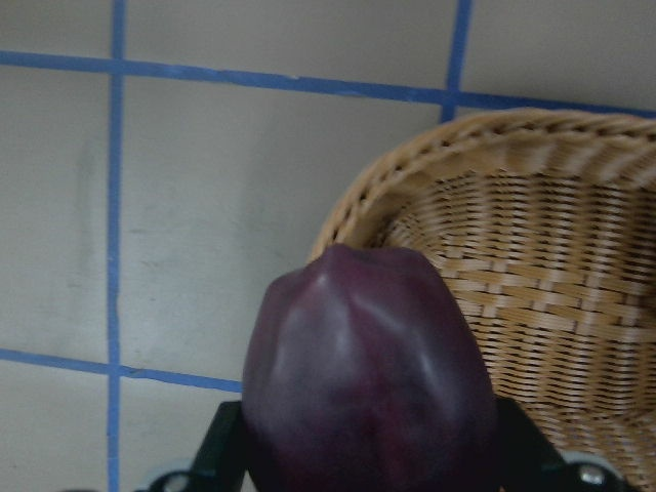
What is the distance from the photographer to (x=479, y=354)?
0.460ft

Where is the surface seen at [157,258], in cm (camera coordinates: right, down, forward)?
(-13.2, 1.0, 36.5)

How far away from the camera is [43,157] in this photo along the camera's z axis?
35.6 cm

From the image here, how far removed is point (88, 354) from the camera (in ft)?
1.28

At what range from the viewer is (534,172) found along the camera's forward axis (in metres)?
0.32

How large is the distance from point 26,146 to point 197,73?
0.474 feet

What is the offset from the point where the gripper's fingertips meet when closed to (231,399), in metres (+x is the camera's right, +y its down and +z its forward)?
(-0.092, 0.067, 0.226)

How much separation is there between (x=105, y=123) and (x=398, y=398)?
31.3 centimetres

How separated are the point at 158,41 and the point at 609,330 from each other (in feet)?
1.24

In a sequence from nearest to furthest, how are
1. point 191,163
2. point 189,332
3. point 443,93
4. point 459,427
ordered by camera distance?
point 459,427
point 443,93
point 191,163
point 189,332

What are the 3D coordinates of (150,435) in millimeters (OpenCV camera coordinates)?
(-152, 159, 401)

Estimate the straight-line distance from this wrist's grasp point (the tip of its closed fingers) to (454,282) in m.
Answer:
0.20

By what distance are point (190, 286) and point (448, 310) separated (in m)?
0.27

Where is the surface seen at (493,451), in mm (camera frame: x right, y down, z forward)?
(45, 57, 132)

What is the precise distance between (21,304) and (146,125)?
7.25 inches

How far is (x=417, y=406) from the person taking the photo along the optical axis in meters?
0.13

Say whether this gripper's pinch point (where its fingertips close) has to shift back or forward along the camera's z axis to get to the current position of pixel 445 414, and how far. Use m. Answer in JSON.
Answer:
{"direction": "back", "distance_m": 0.034}

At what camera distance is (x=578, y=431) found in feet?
1.14

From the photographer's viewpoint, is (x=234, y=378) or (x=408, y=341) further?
(x=234, y=378)

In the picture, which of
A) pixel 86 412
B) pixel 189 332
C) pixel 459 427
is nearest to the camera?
pixel 459 427

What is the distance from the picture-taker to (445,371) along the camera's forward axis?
0.13 metres

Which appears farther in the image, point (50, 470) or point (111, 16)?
point (50, 470)

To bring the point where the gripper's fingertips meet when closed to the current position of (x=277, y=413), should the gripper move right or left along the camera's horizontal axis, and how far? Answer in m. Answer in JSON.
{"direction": "left", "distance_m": 0.026}

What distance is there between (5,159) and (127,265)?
0.12 m

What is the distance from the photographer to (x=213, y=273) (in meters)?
0.36

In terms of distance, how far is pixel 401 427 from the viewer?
5.00 inches

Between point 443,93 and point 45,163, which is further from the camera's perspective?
point 45,163
